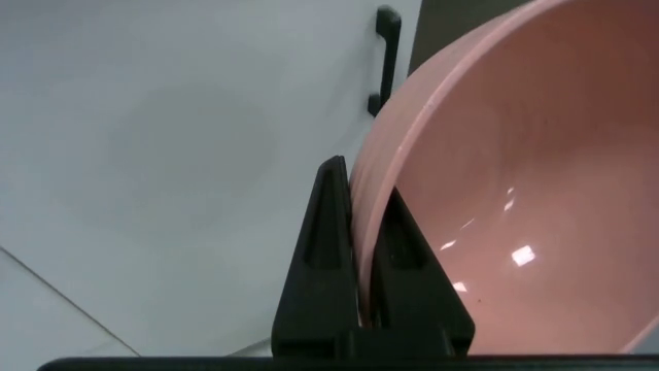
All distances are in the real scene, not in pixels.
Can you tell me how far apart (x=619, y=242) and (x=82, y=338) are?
50.4 cm

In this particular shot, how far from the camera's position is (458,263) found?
0.589ft

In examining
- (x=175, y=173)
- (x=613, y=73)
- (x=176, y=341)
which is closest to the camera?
(x=613, y=73)

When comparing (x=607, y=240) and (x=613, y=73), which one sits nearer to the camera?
(x=613, y=73)

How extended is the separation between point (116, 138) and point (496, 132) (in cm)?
26.0

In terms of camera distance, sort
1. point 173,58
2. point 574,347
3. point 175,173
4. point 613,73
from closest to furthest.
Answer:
1. point 613,73
2. point 574,347
3. point 173,58
4. point 175,173

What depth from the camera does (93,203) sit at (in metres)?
0.283

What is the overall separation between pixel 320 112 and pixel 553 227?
21.6cm

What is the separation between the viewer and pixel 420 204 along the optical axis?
163 millimetres

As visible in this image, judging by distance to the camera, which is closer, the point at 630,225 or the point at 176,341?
the point at 630,225

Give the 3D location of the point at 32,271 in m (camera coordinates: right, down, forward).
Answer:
(-0.267, 0.071, 0.302)

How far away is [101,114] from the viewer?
0.785ft

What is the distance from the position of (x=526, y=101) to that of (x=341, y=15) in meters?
0.175

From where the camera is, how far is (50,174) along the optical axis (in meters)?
0.253

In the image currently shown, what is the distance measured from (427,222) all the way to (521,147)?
0.191ft

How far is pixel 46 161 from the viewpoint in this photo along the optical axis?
245mm

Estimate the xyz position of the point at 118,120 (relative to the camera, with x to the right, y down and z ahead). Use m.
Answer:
(-0.155, -0.053, 0.247)

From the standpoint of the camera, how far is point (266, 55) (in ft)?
0.861

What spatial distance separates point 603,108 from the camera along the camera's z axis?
14.2cm

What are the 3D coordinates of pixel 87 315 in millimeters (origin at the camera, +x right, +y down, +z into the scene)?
(-266, 136, 369)

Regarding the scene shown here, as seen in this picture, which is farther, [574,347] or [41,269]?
[41,269]

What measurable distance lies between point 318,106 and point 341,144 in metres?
0.059

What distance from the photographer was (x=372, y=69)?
315 mm
